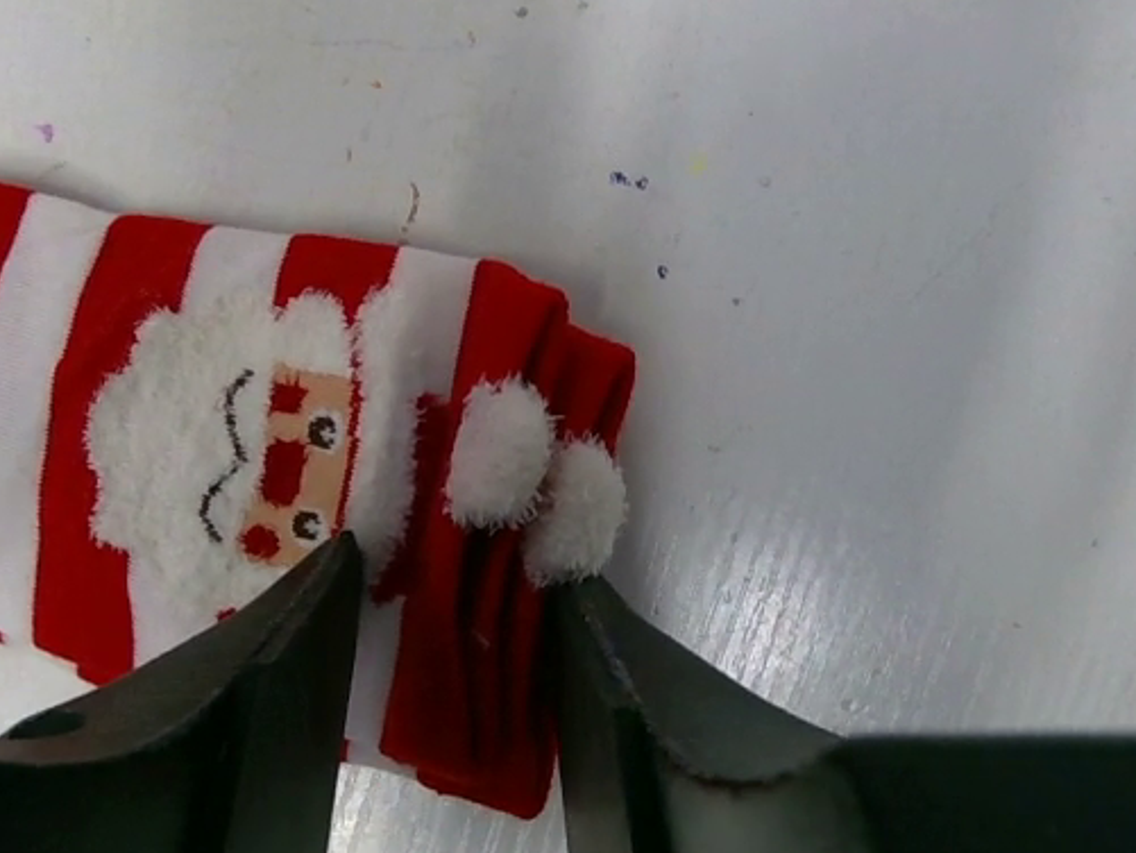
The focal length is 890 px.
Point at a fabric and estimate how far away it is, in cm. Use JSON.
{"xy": [69, 423], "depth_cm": 15.0}
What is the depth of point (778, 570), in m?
0.151
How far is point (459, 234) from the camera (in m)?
0.153
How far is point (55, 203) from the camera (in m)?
0.152
